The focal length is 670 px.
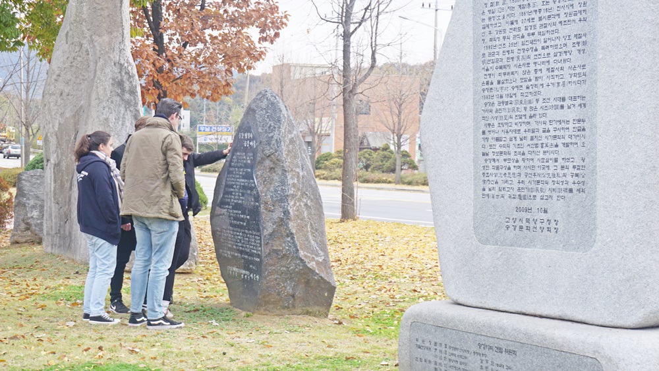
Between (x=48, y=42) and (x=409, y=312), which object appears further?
(x=48, y=42)

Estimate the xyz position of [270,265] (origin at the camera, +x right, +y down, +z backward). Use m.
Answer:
(-0.59, 0.80, -6.70)

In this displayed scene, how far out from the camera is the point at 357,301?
8039 millimetres

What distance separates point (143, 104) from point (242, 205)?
8515mm

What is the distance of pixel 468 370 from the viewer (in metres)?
4.23

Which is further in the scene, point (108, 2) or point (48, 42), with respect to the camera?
point (48, 42)

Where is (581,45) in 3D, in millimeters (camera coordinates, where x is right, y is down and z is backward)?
(1492, -827, -3939)

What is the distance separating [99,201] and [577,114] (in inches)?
172

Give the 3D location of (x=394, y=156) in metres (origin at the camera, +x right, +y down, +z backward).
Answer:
(3.92, -1.75, -40.22)

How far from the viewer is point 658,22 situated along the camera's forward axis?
3678 mm

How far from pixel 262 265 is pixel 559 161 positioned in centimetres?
352

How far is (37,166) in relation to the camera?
16.1 meters

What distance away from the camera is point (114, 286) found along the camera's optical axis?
22.9ft

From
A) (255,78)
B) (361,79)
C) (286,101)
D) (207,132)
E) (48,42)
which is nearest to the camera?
(48,42)

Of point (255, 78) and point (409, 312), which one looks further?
point (255, 78)

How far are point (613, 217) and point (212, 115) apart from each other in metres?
48.0

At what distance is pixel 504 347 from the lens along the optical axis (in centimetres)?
405

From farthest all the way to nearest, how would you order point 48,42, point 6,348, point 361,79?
point 361,79, point 48,42, point 6,348

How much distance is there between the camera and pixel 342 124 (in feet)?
157

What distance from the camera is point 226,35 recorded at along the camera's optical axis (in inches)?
572

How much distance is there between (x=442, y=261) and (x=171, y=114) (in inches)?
123

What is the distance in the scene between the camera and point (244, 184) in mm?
6914

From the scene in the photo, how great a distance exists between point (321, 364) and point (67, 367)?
75.9 inches
